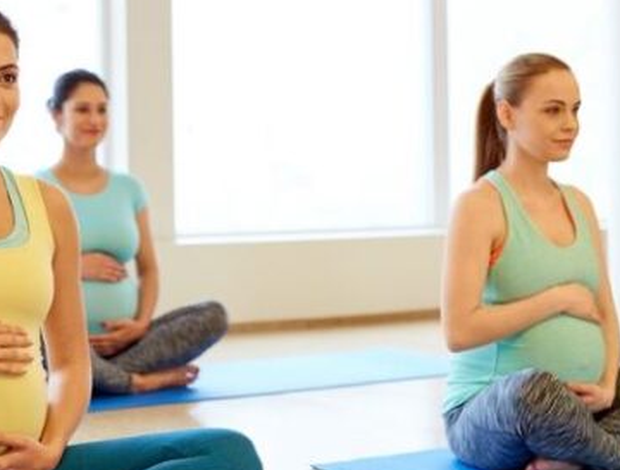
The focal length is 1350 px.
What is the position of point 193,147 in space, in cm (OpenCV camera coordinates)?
(-55, -42, 643)

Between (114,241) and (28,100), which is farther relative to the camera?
(28,100)

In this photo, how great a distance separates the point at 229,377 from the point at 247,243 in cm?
183

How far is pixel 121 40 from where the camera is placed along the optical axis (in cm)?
605

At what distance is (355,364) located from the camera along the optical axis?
16.1 ft

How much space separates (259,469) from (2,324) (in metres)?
0.46

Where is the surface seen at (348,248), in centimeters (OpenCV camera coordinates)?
(19, 7, 673)

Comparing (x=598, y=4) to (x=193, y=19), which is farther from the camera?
(x=598, y=4)

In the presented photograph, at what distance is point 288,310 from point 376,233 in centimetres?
78

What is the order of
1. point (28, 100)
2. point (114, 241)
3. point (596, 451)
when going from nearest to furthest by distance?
1. point (596, 451)
2. point (114, 241)
3. point (28, 100)

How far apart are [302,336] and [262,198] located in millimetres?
884

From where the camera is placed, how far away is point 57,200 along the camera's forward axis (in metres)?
2.17

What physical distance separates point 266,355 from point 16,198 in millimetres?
3225

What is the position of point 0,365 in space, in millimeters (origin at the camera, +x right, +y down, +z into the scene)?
(-452, 191, 1954)

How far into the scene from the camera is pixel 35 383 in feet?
6.76

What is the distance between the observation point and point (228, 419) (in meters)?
3.76

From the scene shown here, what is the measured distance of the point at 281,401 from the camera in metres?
4.08

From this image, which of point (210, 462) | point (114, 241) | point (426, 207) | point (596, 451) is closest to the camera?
point (210, 462)

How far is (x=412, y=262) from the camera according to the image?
6979 mm

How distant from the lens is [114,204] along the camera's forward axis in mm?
4337

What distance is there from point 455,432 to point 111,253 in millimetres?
1728

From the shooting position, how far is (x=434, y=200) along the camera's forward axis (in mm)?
7331
